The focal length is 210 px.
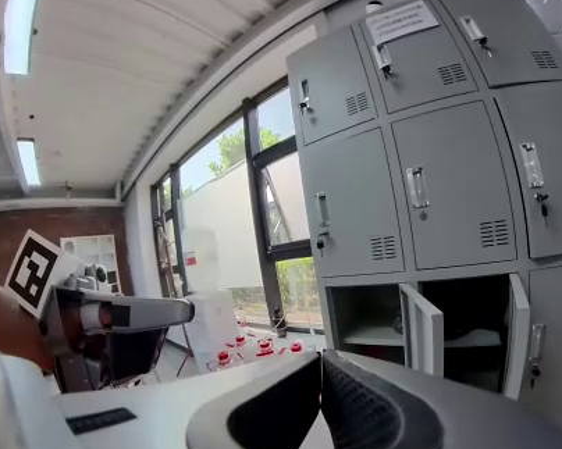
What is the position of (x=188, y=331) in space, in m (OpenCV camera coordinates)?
(-0.748, 0.809, 1.494)

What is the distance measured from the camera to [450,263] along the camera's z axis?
413mm

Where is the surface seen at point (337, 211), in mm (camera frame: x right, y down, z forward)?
(171, -40, 626)

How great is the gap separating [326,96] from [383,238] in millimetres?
512

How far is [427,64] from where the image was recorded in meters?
0.441

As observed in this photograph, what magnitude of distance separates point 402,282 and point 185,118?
2.680m

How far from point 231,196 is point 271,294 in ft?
3.577

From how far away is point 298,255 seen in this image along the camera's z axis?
5.366ft

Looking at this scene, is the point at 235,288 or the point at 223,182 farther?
the point at 223,182

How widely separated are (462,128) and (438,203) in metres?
0.213

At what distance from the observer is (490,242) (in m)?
0.350

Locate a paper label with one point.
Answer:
(401,24)

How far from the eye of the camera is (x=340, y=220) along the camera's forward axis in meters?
0.620

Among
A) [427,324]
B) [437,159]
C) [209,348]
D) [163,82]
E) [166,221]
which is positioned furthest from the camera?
[166,221]

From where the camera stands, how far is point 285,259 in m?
1.709

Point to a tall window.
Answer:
(274, 224)

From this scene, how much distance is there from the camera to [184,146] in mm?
2723

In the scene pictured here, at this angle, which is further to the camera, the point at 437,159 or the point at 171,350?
the point at 171,350

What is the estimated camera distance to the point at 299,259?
1652 mm

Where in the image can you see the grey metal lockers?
(459, 153)
